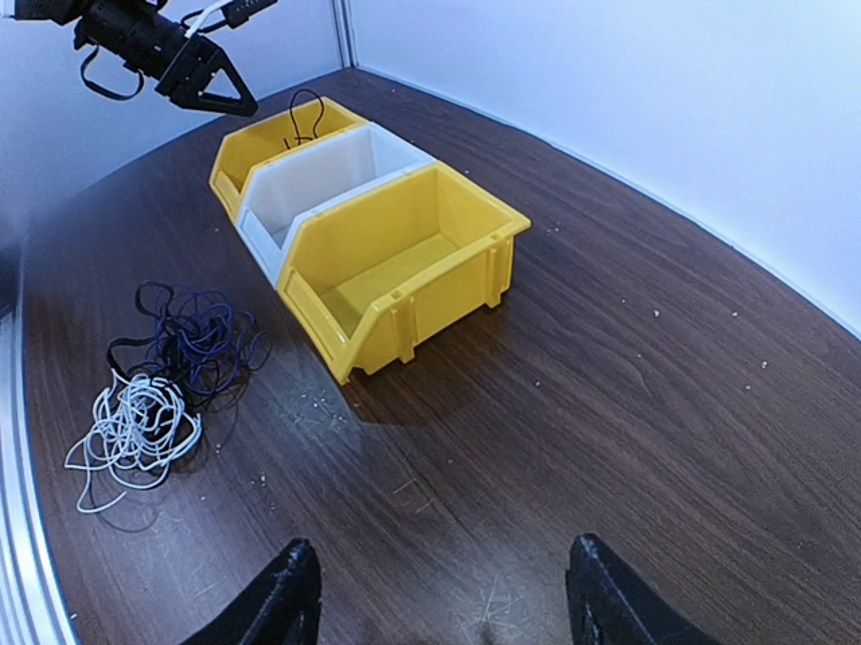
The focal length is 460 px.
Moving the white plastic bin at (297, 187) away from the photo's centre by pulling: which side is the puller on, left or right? left
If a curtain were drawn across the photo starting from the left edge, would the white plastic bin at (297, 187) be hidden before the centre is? yes
